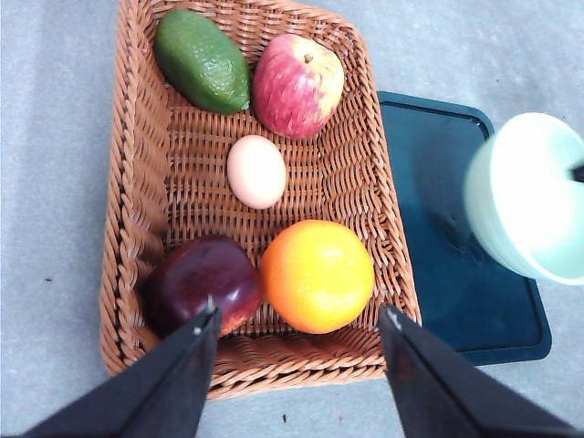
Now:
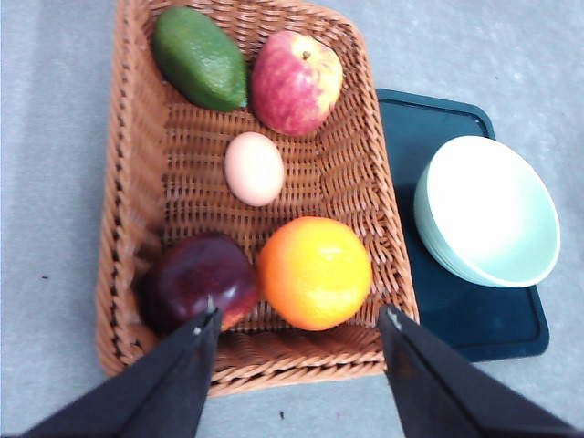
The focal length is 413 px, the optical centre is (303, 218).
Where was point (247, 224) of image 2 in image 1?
[250, 226]
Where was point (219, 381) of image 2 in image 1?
[222, 384]
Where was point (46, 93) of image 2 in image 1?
[49, 96]
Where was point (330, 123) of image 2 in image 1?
[332, 126]
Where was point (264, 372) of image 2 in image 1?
[267, 376]
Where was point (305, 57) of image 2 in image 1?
[307, 61]
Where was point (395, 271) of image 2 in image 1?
[397, 274]
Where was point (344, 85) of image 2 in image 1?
[346, 88]
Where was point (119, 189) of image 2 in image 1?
[123, 192]
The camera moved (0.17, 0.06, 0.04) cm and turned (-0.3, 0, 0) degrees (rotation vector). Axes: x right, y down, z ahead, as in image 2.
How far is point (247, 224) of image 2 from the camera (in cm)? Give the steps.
Match in image 1: (250, 226)
Lens distortion: small
Without the rotation = (250, 226) rotated by (0.3, 0, 0) degrees = (250, 224)
Shift in x = 250 - 247 = 3 px, too small to triangulate
Depth by eye: about 32.0 cm
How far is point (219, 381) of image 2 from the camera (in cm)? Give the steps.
Match in image 1: (222, 384)
Lens distortion: small
Without the rotation = (222, 384) rotated by (0.3, 0, 0) degrees = (222, 381)
Shift in x = 222 - 219 = 3 px, too small to triangulate
Depth by eye: about 22.0 cm
